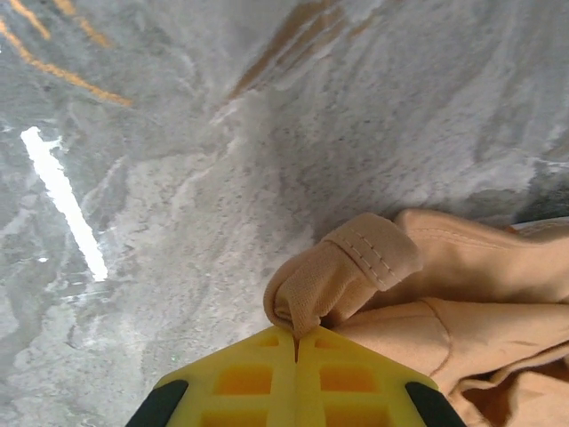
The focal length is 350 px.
From the viewpoint of this photo, the cloth at pixel [333, 280] is 9.1 cm away.
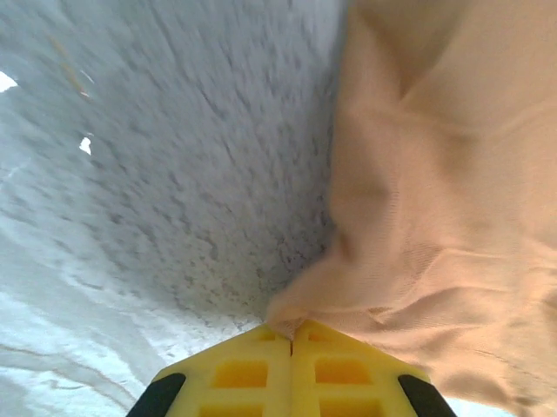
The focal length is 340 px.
From the viewpoint of this photo, the orange-tan t-shirt at pixel [435, 200] is 9.1 cm away.
